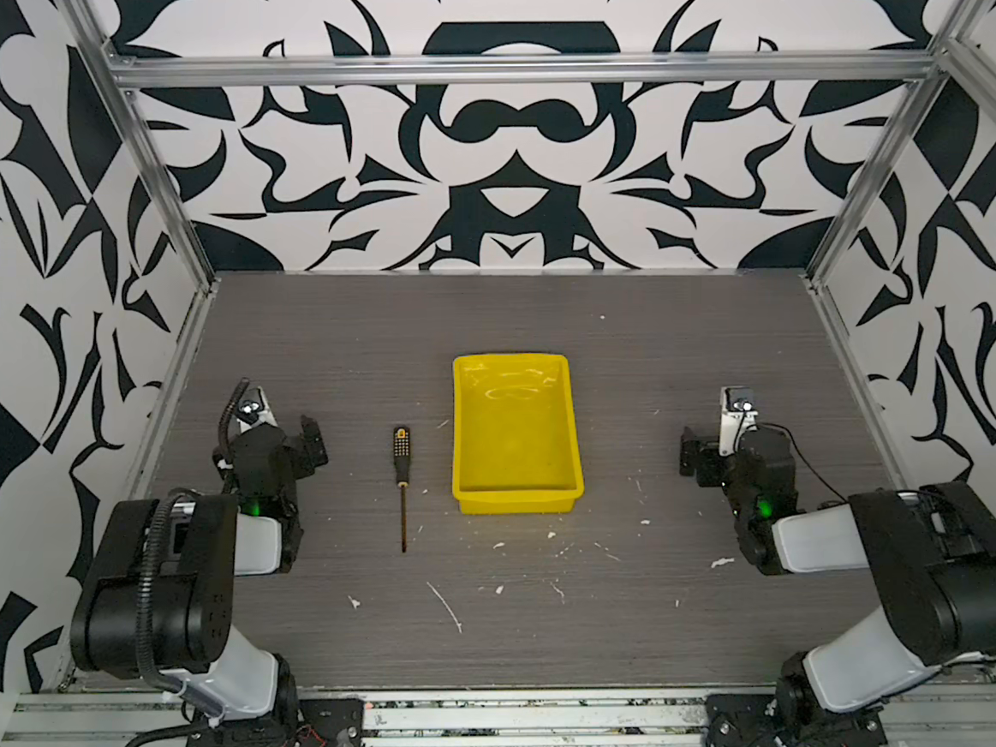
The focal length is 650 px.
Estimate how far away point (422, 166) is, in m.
1.11
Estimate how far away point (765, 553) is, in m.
0.71
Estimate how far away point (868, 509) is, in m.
0.52
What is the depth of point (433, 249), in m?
1.24
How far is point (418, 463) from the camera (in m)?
0.98
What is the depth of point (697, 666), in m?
0.81
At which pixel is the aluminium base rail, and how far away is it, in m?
(659, 721), 0.769 m
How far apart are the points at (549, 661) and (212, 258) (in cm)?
94.5
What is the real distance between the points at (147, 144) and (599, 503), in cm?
90.1
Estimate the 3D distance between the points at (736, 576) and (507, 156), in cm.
73.4
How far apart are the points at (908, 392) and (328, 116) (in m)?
1.02
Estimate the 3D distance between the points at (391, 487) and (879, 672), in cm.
62.7
